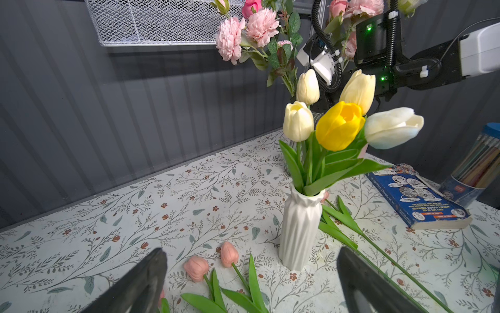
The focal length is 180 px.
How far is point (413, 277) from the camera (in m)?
0.332
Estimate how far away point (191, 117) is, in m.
0.614
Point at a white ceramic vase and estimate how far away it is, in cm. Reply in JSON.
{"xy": [302, 206], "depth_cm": 26.5}
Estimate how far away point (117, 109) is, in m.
0.483
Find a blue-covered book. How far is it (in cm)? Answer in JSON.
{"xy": [426, 211], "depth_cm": 42.2}
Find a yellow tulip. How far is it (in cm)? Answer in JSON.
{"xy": [341, 124], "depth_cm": 14.3}
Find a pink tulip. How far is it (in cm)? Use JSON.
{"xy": [197, 264], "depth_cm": 32.1}
